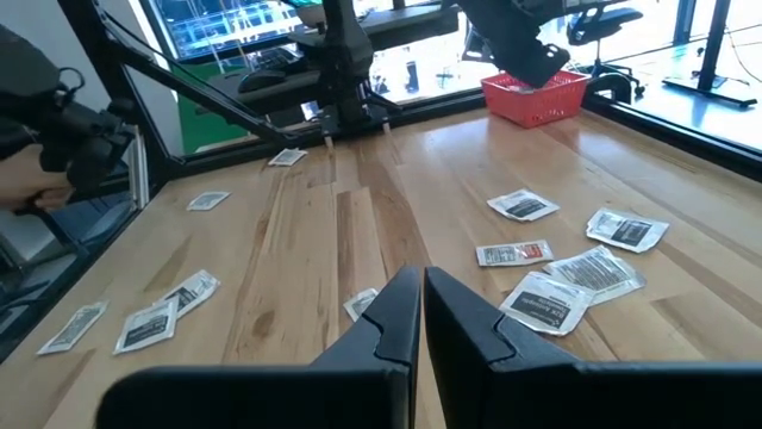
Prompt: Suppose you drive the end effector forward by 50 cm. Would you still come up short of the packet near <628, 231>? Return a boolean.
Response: false

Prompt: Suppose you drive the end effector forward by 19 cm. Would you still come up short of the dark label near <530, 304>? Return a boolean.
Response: false

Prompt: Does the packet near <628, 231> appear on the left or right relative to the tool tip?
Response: Right, that's it.

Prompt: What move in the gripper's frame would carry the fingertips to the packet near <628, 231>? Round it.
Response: The hand-frame displacement from the fingertips to the packet near <628, 231> is 20 cm right, 8 cm down and 22 cm forward.

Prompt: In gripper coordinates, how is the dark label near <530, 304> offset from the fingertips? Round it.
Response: The gripper should go 9 cm right, 11 cm down and 15 cm forward.

